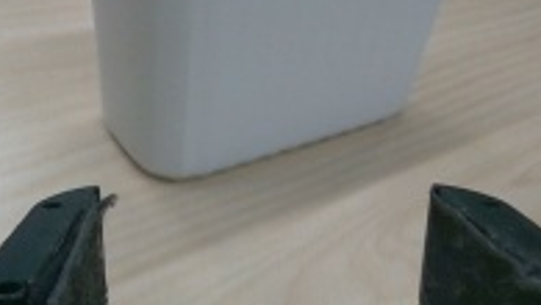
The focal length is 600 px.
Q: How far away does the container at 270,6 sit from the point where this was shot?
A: 20.9 cm.
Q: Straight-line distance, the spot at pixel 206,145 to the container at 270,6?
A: 5.8 cm.
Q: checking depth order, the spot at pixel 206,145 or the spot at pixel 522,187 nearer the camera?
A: The spot at pixel 206,145.
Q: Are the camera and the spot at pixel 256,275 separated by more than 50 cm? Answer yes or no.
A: No.
